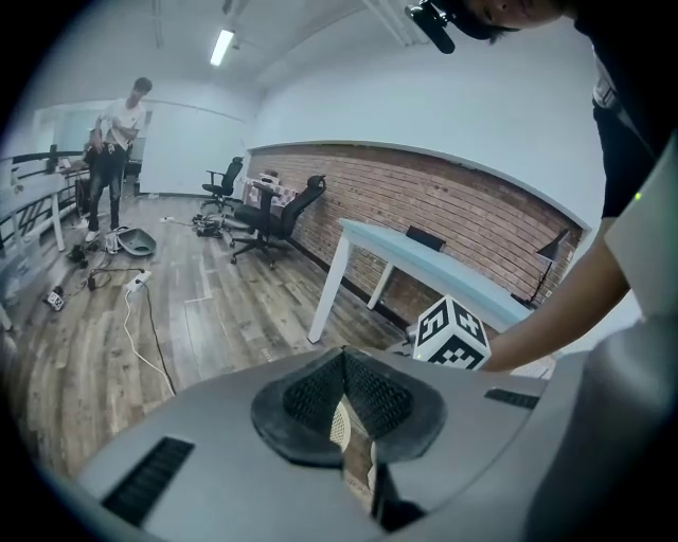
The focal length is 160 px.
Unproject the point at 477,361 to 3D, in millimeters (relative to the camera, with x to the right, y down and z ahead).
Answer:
(144, 97, 124)

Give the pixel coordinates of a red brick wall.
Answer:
(424, 196)

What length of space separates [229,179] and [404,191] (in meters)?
3.27

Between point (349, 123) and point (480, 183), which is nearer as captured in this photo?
point (480, 183)

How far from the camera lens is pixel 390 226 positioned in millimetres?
1348

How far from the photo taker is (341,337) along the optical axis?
107.9 centimetres

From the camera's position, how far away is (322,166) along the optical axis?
5.859 ft

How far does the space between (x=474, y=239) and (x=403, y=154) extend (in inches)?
36.39

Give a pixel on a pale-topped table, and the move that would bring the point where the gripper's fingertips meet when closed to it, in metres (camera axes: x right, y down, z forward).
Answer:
(408, 253), offset (0.217, -0.104, 0.395)

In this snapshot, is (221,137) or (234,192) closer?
(221,137)

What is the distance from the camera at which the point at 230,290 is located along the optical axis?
1072mm

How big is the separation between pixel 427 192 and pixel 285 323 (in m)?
1.44

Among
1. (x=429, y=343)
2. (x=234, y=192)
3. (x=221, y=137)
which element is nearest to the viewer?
(x=429, y=343)

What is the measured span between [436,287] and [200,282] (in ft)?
4.88

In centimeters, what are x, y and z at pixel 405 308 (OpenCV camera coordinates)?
(57.2, 35.1, 133.6)

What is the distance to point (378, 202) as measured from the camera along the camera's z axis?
139.2 cm

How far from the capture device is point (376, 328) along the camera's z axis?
50.02 inches

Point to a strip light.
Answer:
(220,48)

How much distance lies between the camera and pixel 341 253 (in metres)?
0.72

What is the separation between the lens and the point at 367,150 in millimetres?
1388
